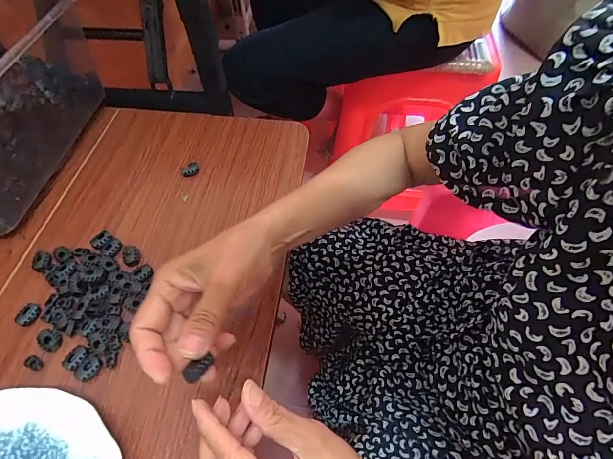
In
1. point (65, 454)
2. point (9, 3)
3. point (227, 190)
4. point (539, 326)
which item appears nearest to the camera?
point (539, 326)

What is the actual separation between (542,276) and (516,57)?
163.5 centimetres

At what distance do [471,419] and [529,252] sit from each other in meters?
0.20

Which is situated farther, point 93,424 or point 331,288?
point 331,288

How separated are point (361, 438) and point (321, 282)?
209mm

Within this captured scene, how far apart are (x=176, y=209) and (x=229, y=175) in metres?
0.08

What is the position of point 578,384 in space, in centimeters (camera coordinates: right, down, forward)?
(17.8, 10.1, 23.4)

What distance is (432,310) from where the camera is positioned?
0.47 metres

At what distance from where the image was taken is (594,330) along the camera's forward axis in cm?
23.2

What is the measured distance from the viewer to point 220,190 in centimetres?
44.4

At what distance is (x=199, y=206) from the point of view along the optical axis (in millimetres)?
427

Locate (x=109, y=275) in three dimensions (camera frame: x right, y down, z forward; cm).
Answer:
(-20.3, 4.8, 36.7)

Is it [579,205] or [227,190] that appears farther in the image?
[227,190]

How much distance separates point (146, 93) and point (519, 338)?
0.61 m

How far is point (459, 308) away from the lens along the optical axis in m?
0.43

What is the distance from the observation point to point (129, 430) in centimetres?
30.4

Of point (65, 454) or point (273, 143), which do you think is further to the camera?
point (273, 143)

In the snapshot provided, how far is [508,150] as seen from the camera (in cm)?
27.9

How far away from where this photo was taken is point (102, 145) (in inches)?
19.15

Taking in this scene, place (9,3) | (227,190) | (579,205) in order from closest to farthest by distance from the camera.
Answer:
(579,205) < (227,190) < (9,3)

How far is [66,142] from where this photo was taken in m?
0.45

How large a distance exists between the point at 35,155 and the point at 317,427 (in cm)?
42.6

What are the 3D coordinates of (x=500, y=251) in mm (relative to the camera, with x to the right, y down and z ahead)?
(263, 29, 483)
